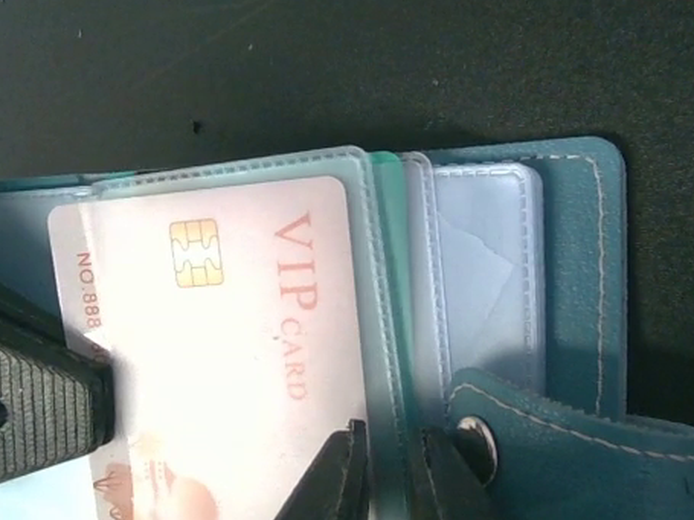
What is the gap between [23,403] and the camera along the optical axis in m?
0.10

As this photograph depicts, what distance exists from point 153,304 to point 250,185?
2.8 centimetres

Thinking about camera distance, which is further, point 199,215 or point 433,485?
point 199,215

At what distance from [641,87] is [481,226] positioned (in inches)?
1.25

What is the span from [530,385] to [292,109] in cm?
7.7

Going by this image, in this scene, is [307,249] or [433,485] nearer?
[433,485]

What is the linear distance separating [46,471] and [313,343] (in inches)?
2.75

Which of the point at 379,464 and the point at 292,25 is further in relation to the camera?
the point at 292,25

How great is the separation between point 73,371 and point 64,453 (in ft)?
0.05

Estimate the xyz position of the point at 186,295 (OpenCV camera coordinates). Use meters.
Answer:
(-0.027, 0.006, 0.101)

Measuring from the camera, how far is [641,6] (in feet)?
0.29

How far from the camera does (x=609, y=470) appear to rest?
0.07 metres

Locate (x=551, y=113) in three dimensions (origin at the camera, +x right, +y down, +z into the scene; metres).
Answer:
(0.033, -0.024, 0.095)

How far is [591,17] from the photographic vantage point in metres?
0.09

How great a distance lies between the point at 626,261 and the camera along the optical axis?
0.09 m

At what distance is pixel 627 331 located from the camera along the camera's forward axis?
0.09 m

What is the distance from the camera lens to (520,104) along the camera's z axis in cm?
9.8

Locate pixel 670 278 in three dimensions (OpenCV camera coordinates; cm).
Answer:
(4.6, 0.3, 8.3)

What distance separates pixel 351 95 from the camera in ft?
0.39

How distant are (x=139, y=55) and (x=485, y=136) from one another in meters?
0.11

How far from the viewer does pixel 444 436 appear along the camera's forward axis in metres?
0.09

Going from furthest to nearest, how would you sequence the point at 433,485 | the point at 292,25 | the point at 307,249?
the point at 292,25, the point at 307,249, the point at 433,485

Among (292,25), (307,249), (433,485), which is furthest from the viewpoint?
(292,25)
